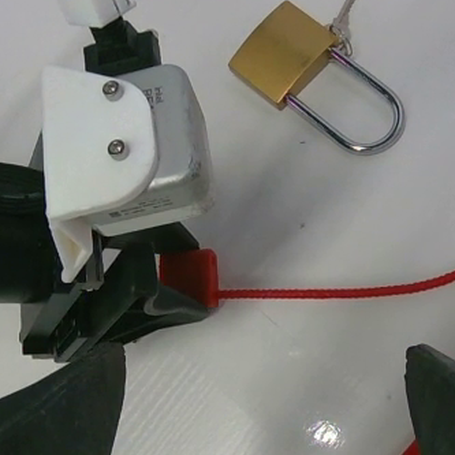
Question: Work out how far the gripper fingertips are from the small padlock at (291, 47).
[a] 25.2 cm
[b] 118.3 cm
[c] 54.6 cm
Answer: [a]

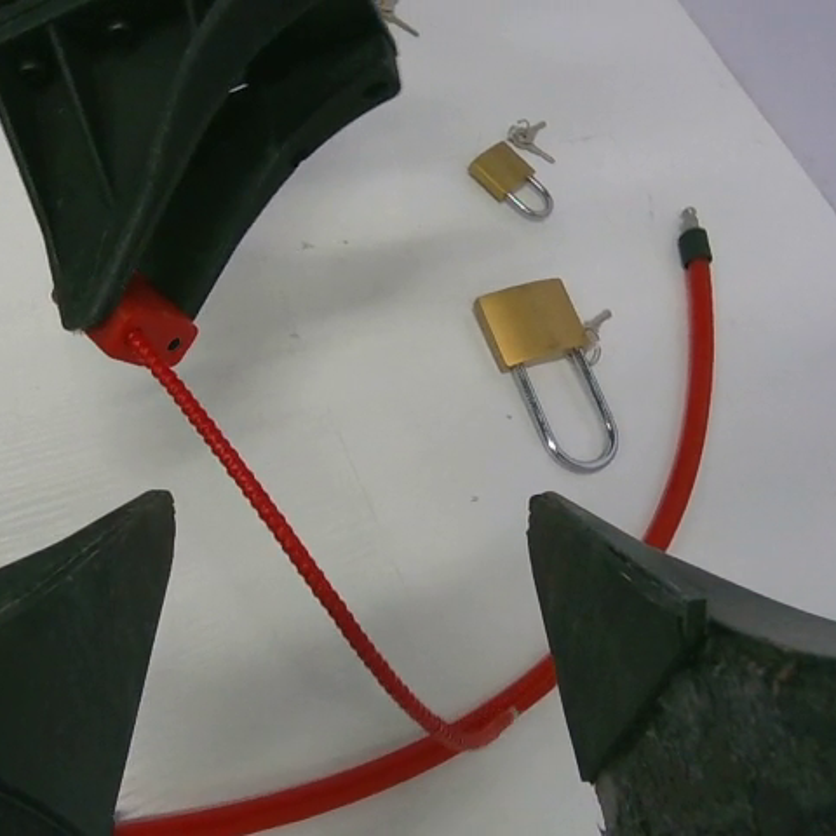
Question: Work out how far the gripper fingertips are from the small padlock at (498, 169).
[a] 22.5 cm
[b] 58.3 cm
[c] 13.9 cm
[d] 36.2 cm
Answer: [d]

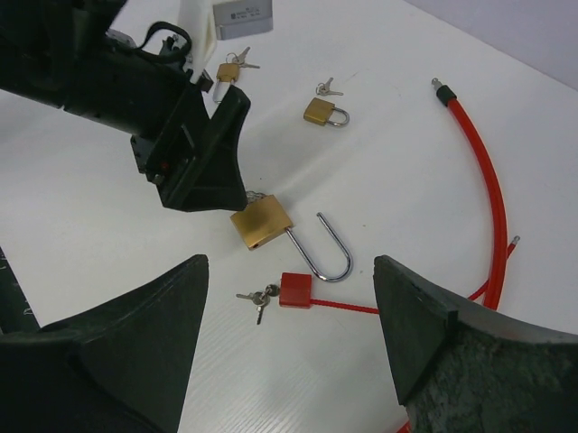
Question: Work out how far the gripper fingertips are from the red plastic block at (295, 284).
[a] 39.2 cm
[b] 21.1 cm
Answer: [b]

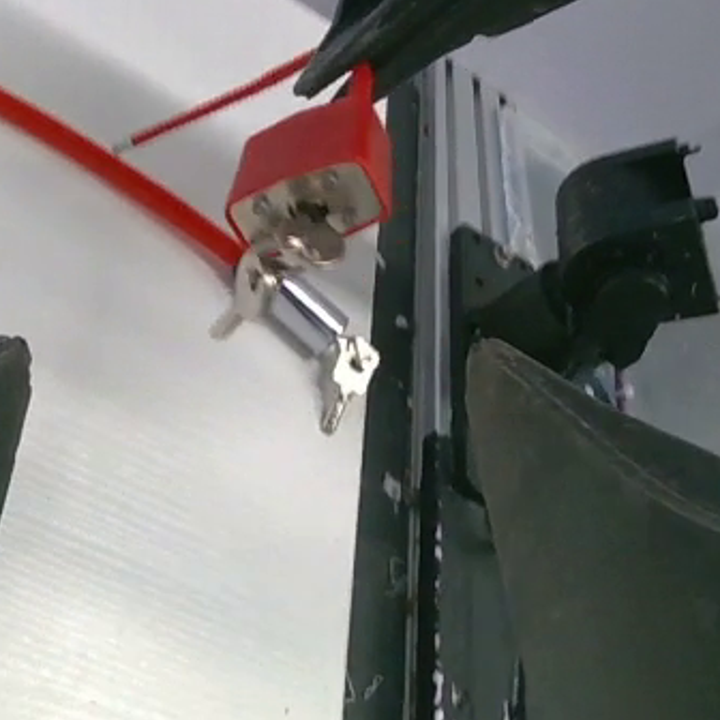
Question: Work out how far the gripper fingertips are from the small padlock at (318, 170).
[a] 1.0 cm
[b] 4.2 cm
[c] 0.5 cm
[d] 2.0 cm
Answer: [b]

